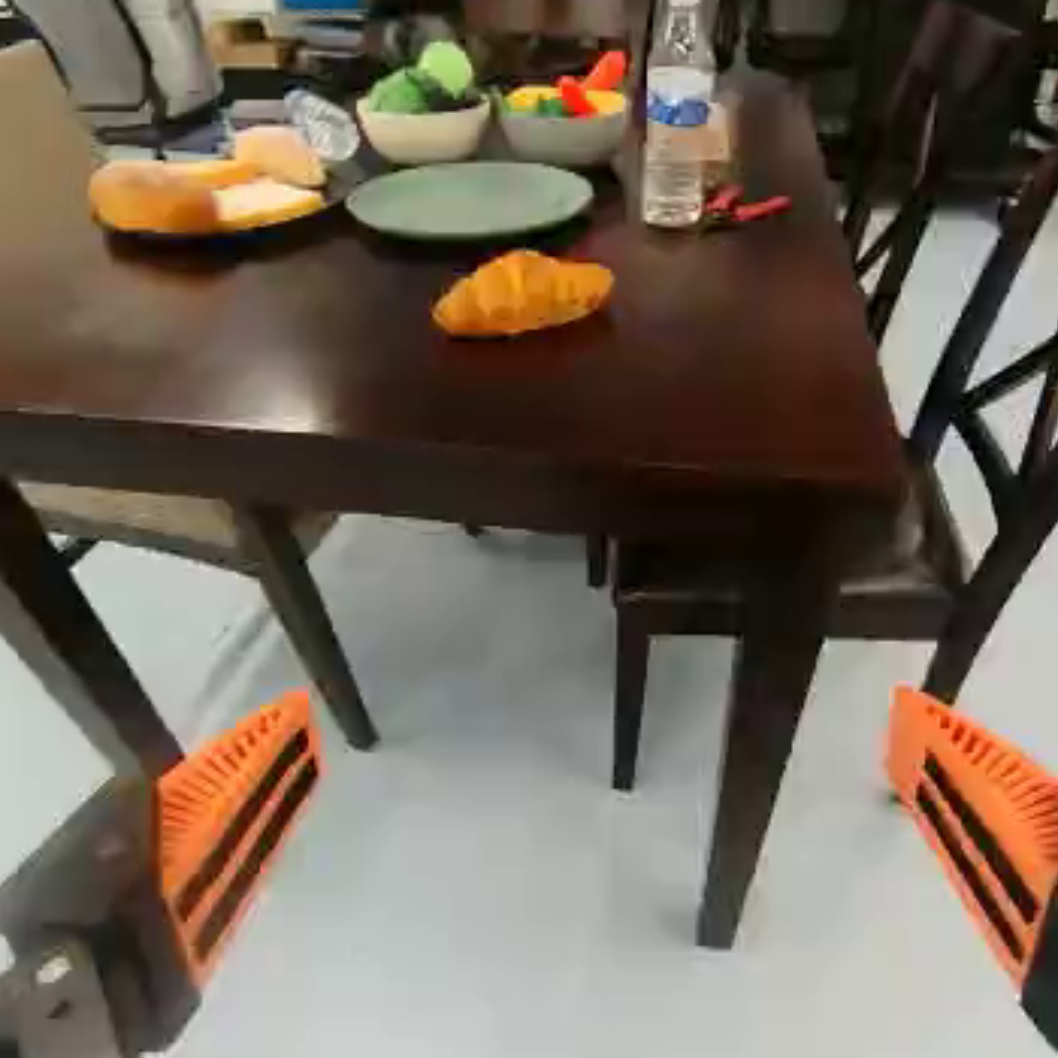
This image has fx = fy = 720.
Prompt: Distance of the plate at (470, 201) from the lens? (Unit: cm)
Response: Around 77.1 centimeters.

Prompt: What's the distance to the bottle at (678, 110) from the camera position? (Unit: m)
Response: 0.649 meters or so.

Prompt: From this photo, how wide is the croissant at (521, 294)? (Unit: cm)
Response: About 6.2 centimeters across.

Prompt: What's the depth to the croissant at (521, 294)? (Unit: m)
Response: Somewhere near 0.522 meters.

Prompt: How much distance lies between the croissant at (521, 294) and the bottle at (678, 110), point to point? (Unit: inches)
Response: It comes to 11.1 inches.

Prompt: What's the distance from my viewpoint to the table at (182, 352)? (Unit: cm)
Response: Its depth is about 51.4 centimeters.

